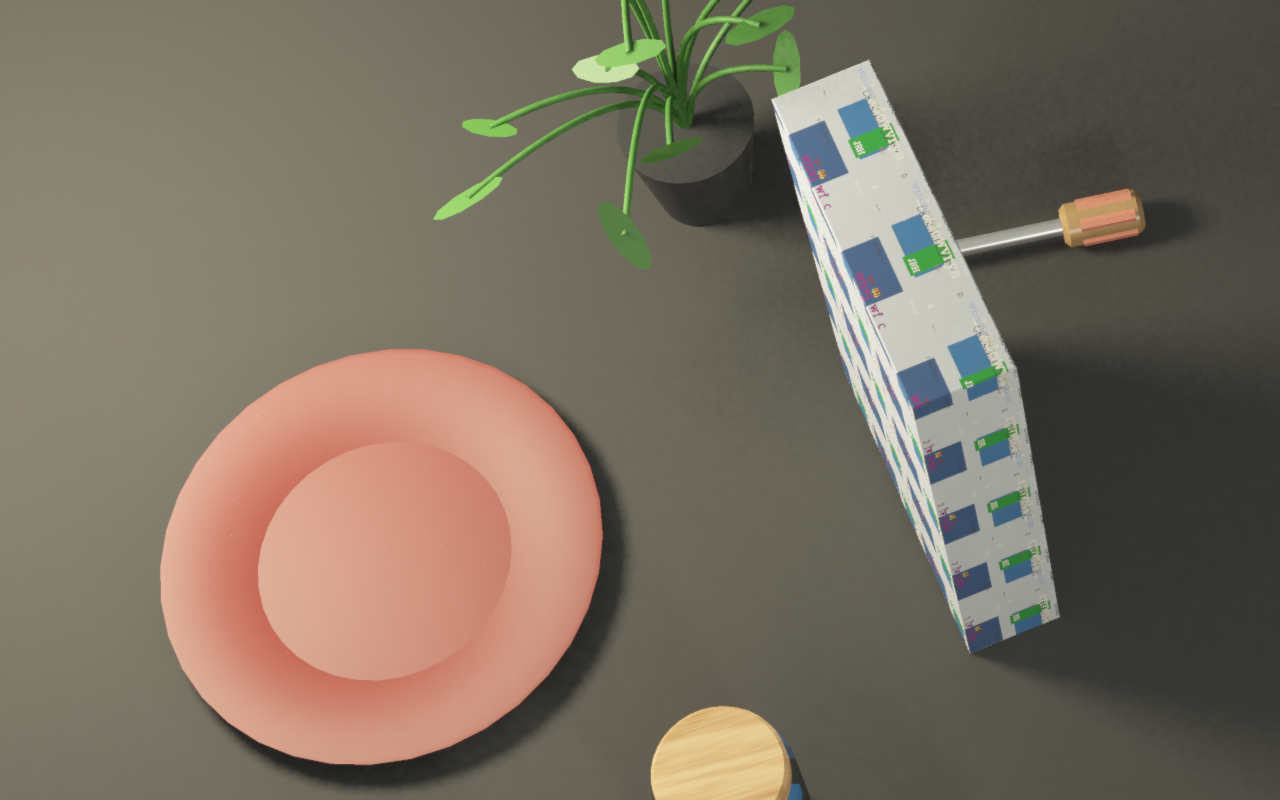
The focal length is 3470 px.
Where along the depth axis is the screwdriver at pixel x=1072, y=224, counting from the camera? 1.98m, roughly.
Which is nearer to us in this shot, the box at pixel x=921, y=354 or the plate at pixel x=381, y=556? the box
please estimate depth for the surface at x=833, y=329 1.94m from the camera.
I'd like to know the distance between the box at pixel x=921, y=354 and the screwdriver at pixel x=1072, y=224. About 0.36m, straight-line.
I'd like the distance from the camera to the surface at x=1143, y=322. That's 1.97m.
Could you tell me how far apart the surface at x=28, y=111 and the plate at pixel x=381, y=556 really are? Roughly 0.40m.
